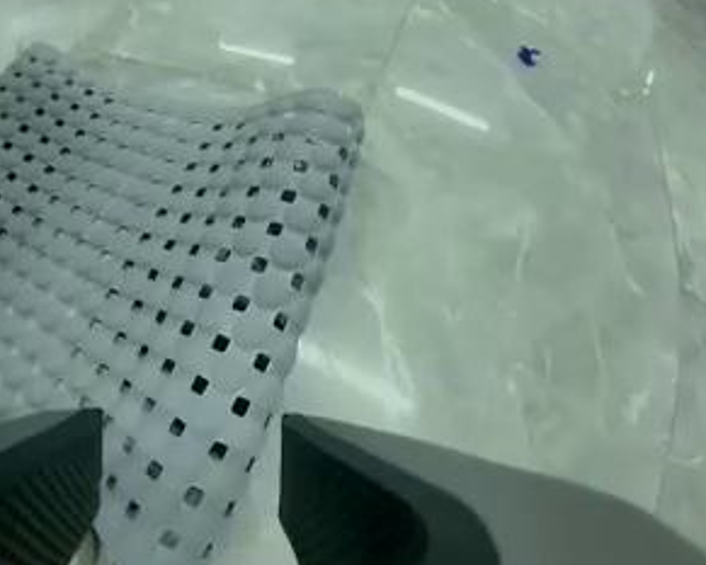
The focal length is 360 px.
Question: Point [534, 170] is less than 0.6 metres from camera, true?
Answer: yes

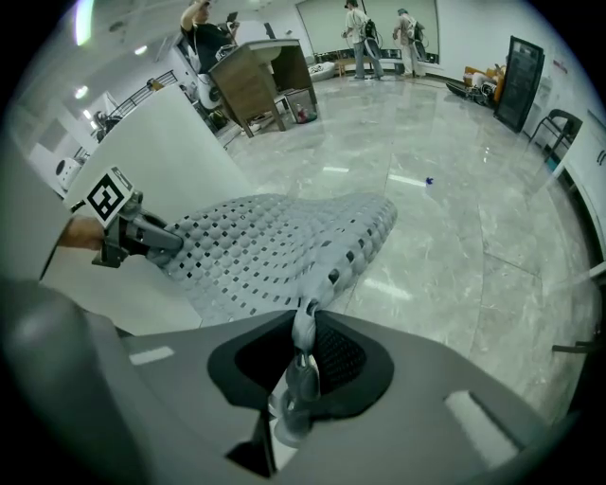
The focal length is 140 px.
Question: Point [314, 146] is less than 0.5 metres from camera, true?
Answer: no

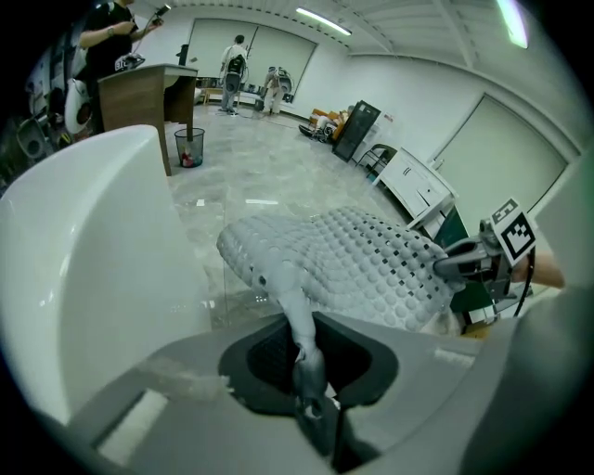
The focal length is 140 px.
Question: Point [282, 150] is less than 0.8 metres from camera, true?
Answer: no

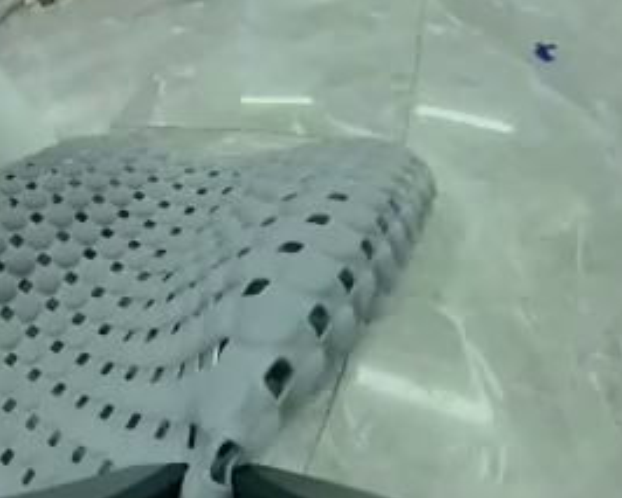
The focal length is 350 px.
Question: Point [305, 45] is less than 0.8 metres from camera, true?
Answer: yes

